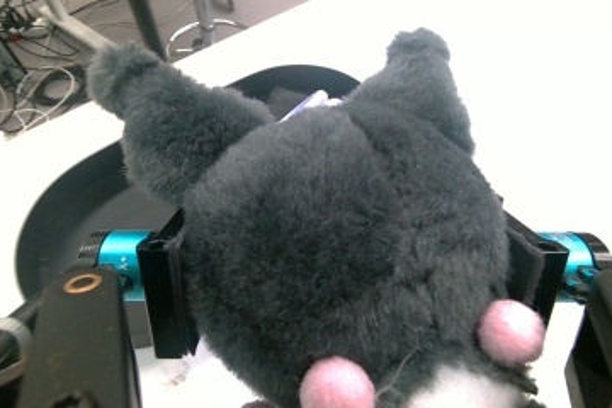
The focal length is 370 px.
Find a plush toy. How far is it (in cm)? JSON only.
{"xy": [347, 259], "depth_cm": 6.6}
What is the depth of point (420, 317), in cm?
6.4
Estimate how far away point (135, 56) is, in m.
0.083
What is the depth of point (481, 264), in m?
0.068
